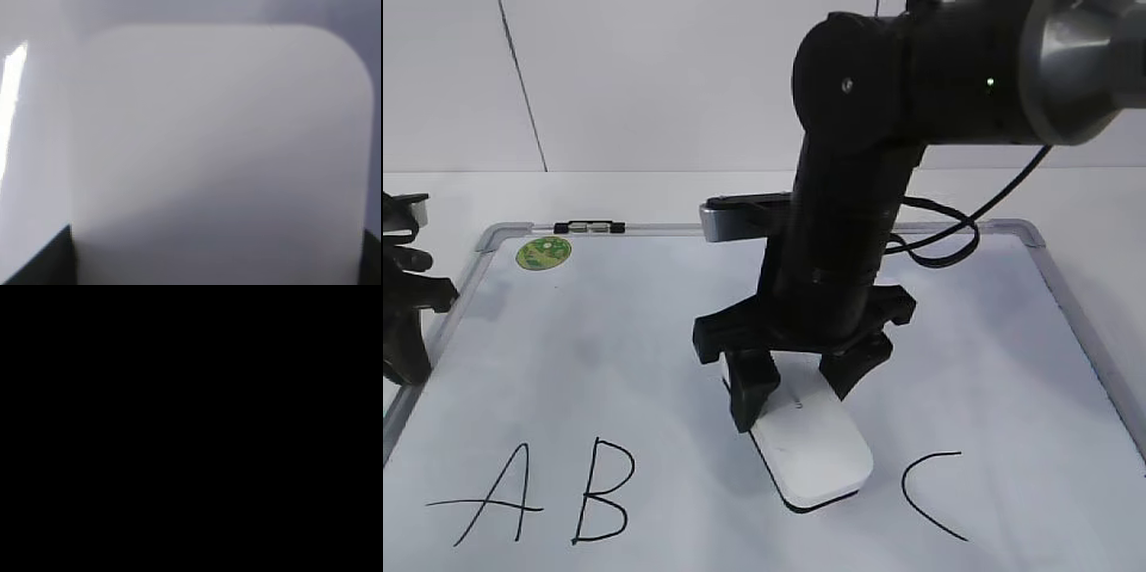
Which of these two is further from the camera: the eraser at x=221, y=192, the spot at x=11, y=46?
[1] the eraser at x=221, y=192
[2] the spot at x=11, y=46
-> 2
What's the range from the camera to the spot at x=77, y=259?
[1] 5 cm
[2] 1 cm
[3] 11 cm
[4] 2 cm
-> 3
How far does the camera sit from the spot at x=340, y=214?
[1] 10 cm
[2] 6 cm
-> 1
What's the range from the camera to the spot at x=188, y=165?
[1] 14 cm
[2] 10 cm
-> 2
